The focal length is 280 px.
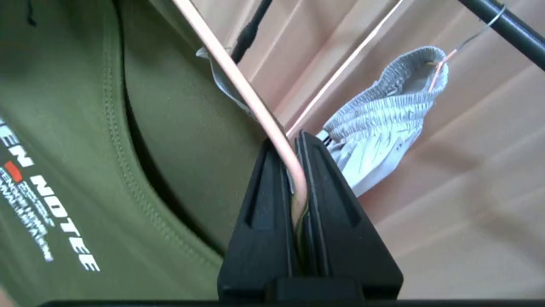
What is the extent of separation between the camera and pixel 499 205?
53.9 cm

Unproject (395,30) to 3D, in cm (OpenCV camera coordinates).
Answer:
(27.1, -26.7, 59.7)

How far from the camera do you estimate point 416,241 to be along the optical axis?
0.689 meters

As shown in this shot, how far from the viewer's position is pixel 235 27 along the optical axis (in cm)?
88.2

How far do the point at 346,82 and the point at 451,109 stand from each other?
0.242m

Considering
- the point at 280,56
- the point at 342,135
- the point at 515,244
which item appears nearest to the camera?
the point at 342,135

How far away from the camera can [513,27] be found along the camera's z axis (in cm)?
30.2

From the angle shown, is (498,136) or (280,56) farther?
(280,56)

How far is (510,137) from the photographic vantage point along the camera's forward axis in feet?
1.666

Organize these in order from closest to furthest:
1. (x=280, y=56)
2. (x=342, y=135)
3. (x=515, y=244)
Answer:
(x=342, y=135) < (x=515, y=244) < (x=280, y=56)

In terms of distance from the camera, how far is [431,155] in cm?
62.0

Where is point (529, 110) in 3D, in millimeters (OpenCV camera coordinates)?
(454, -75, 482)

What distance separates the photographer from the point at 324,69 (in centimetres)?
73.0

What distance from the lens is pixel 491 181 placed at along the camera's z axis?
0.541 metres

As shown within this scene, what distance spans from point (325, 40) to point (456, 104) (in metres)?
0.335

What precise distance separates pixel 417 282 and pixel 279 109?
0.613 metres

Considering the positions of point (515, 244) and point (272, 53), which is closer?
point (515, 244)

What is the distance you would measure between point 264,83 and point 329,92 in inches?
9.24

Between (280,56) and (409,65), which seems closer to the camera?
(409,65)

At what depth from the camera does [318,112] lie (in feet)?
2.550

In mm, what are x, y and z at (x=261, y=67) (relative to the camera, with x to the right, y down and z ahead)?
(-30, -266, 861)

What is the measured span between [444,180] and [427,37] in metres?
0.307

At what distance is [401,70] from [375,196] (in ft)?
1.311
